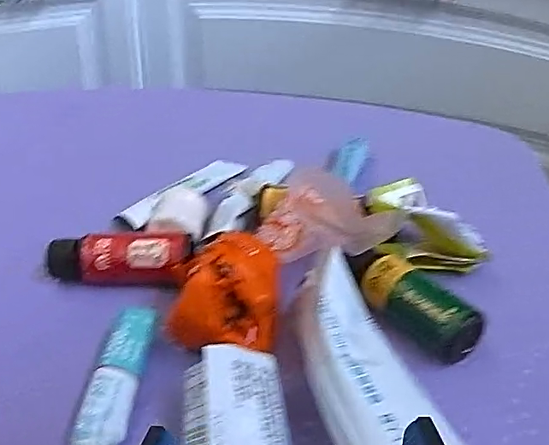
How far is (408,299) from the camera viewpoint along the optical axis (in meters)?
0.20

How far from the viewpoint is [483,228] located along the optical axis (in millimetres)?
278

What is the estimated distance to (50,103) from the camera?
0.46 meters

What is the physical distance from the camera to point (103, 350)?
0.18 meters

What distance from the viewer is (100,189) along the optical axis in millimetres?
313

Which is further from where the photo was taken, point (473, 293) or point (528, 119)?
point (528, 119)

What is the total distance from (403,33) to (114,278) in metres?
0.57

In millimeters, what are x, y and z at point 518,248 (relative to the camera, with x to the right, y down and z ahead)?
(132, 11, 263)

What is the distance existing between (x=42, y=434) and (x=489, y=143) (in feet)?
1.19

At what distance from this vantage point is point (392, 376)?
16.1 cm

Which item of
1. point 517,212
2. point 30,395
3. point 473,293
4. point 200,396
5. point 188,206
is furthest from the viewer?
point 517,212

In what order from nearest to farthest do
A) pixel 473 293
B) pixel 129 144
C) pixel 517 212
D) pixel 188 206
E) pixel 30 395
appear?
1. pixel 30 395
2. pixel 473 293
3. pixel 188 206
4. pixel 517 212
5. pixel 129 144

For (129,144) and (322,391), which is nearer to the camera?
(322,391)

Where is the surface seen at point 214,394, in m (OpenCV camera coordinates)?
(-0.018, 0.051, 0.150)

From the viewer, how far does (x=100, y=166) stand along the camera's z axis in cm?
33.9

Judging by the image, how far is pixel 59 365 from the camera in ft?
0.63

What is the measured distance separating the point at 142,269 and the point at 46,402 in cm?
7.3

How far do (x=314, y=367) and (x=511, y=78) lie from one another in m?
0.63

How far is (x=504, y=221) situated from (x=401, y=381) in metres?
0.16

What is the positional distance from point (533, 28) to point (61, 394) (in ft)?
2.26

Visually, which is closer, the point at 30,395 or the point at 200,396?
the point at 200,396

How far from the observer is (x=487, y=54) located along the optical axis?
2.133 feet

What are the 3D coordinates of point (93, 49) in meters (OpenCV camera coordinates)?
(-0.281, -0.281, 0.763)
